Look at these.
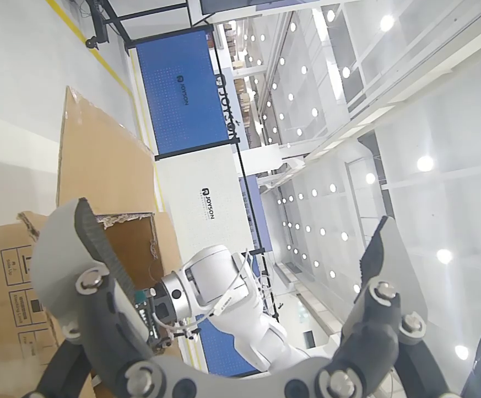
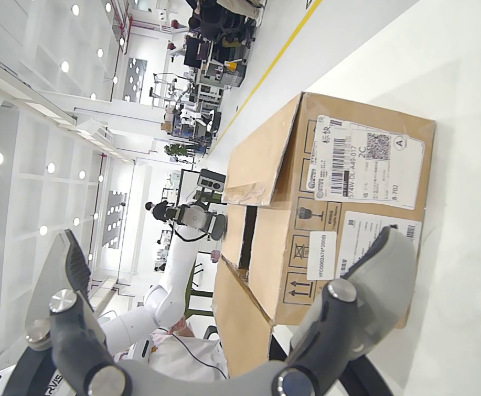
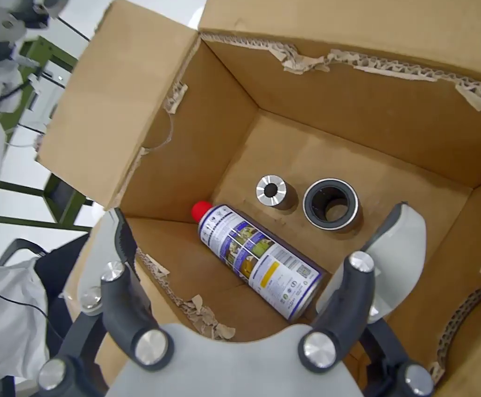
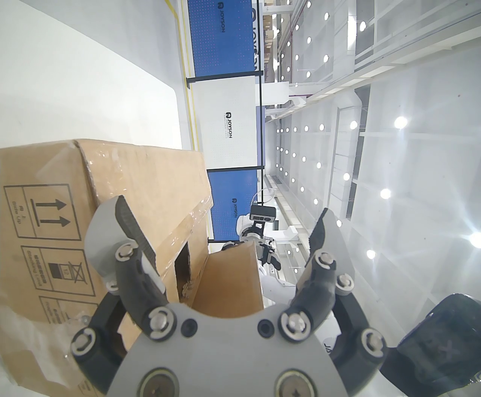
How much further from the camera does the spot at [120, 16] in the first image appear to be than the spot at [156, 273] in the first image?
2.27 m

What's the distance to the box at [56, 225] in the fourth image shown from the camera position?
0.10 m

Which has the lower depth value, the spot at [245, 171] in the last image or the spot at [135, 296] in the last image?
the spot at [135, 296] in the last image

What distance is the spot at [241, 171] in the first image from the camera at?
3.26 m

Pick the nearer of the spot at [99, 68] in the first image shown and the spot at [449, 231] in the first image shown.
the spot at [99, 68] in the first image shown

